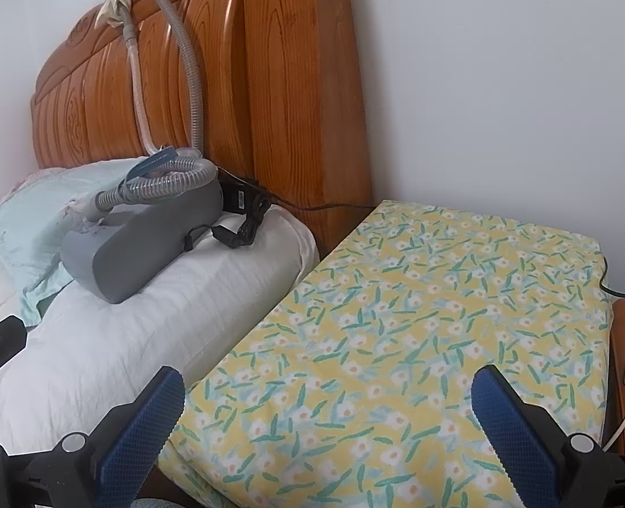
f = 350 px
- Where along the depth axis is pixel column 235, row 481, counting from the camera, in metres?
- 0.255 metres
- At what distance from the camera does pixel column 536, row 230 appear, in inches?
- 18.3 inches
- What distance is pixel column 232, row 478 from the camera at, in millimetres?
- 257 millimetres
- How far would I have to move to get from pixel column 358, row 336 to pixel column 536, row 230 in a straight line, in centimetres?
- 33.9 centimetres
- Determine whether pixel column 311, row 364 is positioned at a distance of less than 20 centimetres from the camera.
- no
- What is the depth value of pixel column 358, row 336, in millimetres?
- 370 millimetres
